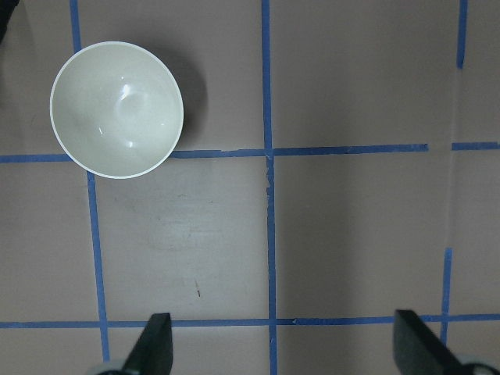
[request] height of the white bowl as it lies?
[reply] 0.07 m
